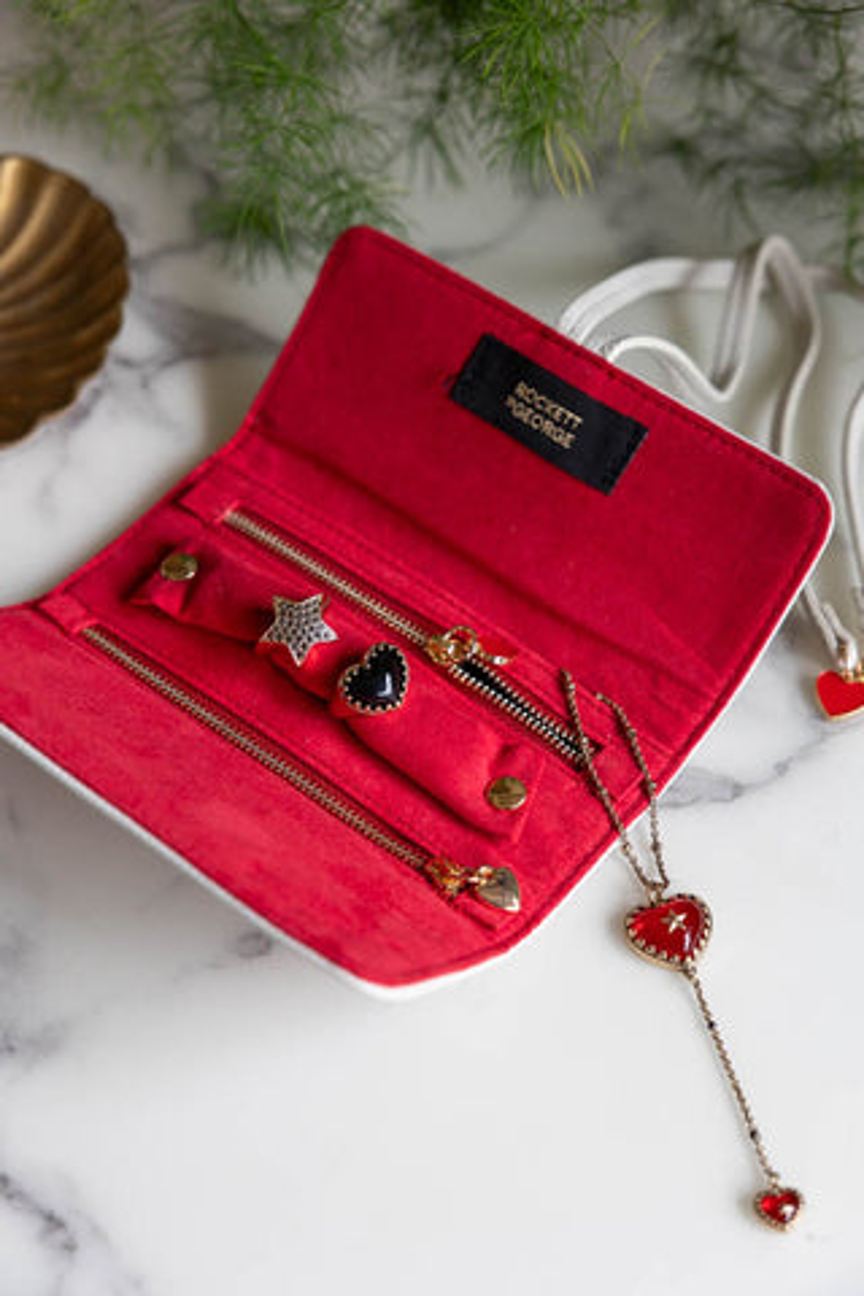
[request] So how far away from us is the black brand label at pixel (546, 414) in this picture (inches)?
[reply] about 20.9 inches
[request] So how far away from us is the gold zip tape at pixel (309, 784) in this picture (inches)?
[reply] about 19.9 inches
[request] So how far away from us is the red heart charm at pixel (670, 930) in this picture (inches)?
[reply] about 20.2 inches
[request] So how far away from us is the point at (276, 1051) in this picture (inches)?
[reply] about 19.5 inches
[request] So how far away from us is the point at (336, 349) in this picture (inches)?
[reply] about 21.6 inches
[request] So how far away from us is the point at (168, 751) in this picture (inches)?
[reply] about 19.4 inches
